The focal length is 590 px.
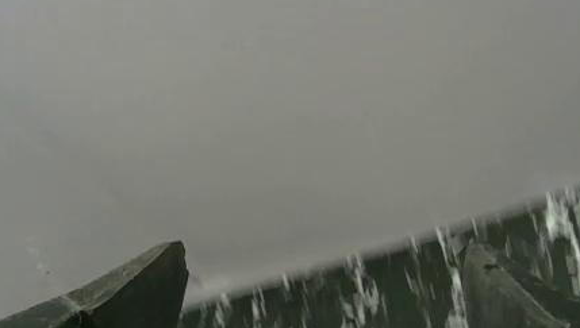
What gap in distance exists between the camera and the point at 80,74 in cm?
63.3

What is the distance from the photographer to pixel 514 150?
62.7 centimetres

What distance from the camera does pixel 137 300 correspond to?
0.119 meters

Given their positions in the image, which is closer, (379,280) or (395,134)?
(395,134)

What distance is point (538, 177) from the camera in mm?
649

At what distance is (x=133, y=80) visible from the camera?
2.065 feet

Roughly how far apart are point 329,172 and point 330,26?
0.193 metres

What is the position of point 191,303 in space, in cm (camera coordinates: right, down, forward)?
(-14.4, 20.8, 88.5)

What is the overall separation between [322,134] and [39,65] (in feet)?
0.981

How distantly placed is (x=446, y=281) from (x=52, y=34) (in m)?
0.495

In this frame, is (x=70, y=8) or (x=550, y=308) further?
(x=70, y=8)

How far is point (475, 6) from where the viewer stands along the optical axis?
51.6 centimetres

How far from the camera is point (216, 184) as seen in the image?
72.6cm

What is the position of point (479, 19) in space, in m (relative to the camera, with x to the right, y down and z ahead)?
(0.173, -0.132, 0.524)

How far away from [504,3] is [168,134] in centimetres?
38.3

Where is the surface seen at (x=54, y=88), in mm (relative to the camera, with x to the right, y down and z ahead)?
(-247, -79, 652)

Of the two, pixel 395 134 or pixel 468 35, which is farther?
pixel 395 134

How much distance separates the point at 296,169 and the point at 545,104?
28.4 centimetres

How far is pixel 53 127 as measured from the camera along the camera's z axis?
694 millimetres

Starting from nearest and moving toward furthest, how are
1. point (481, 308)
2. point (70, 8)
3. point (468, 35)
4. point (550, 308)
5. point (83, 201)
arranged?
point (550, 308) < point (481, 308) < point (468, 35) < point (70, 8) < point (83, 201)

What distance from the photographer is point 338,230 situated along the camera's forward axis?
757 millimetres

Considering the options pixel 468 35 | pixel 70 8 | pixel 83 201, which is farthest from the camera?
pixel 83 201

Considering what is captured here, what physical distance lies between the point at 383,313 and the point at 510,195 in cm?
20.8
